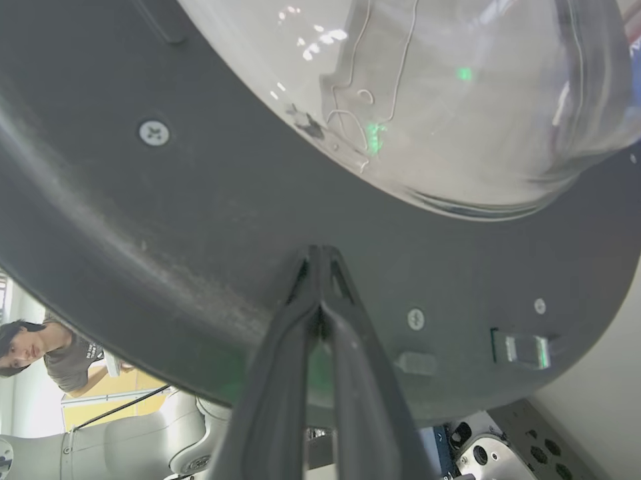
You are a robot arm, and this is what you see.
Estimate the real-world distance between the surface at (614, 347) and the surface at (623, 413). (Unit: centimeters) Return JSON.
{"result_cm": 9.2}
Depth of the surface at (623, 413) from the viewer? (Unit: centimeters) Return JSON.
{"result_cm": 46.1}
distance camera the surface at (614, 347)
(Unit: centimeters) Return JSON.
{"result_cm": 48.1}
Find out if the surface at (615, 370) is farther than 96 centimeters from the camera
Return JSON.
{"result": false}
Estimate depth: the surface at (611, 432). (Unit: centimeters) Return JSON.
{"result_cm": 46.9}
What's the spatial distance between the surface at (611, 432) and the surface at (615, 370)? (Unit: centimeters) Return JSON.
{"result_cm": 9.0}
